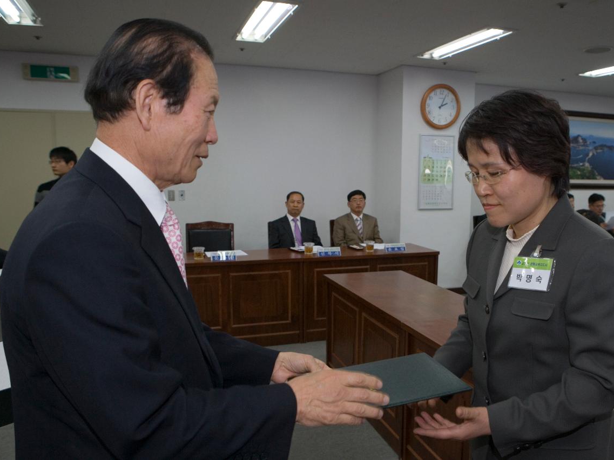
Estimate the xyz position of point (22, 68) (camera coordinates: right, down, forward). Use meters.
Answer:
(-3.37, -1.92, 5.40)

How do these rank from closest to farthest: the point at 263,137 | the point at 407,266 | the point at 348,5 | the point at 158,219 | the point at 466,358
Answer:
the point at 158,219 < the point at 466,358 < the point at 348,5 < the point at 407,266 < the point at 263,137

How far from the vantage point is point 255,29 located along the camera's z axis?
469 cm

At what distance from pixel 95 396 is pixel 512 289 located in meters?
0.98

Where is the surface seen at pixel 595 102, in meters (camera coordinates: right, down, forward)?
(5.17, -2.29, 7.83)

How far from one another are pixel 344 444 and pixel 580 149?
7.30 meters

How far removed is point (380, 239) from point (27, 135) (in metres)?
4.51

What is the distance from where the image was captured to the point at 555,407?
1011mm

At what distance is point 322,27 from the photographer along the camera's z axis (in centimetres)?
441

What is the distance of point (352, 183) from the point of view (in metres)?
6.65

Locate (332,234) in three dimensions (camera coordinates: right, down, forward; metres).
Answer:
(0.33, 0.06, 5.79)

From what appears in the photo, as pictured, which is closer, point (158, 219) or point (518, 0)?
point (158, 219)

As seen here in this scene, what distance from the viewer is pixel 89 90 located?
87 centimetres

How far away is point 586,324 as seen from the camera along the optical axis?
3.22ft

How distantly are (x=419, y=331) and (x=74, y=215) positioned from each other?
1.80m

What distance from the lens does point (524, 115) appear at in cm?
108

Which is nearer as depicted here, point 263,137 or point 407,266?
point 407,266

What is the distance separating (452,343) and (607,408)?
498 mm

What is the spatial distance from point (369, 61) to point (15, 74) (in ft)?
14.0

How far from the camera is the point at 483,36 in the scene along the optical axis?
15.4 feet

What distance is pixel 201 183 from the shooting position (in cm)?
602

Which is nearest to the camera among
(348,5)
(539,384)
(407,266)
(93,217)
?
(93,217)

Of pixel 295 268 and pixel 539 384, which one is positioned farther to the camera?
pixel 295 268
